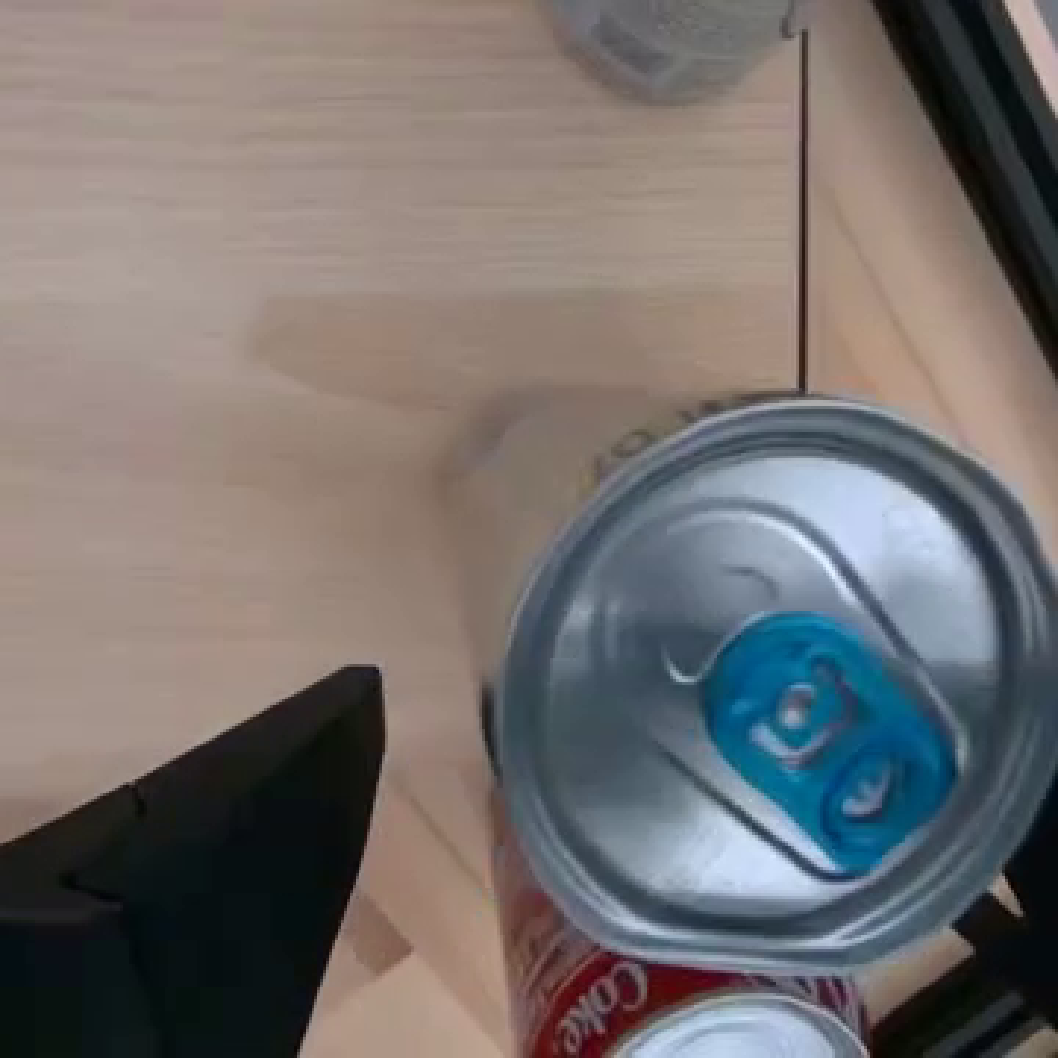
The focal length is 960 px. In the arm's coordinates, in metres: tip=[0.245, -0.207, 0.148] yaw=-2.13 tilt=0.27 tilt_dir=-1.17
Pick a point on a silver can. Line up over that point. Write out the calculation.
Silver can: at (771, 618)
Going straight down, the gripper lands at: (683, 696)
Error right in the image ≈ 0.000 m
Error up in the image ≈ 0.014 m
Image right, in the arm's axes = (cos(yaw), sin(yaw)) = (cos(-2.13), sin(-2.13)) = (-0.531, -0.848)
Image up, in the arm's axes = (-sin(yaw), cos(yaw)) = (0.848, -0.531)
Move = error right * image right + error up * image up = 0.000 * (-0.531, -0.848) + 0.014 * (0.848, -0.531) = (0.012, -0.007) m
Goal = tip + move = (0.245, -0.207) + (0.012, -0.007) = (0.257, -0.214) m
Distance to move = sqrt(0.012^2 + (-0.007)^2) = 0.014 m
Lined up before the move (within 0.02 m)? 0.014 < 0.02, so yes
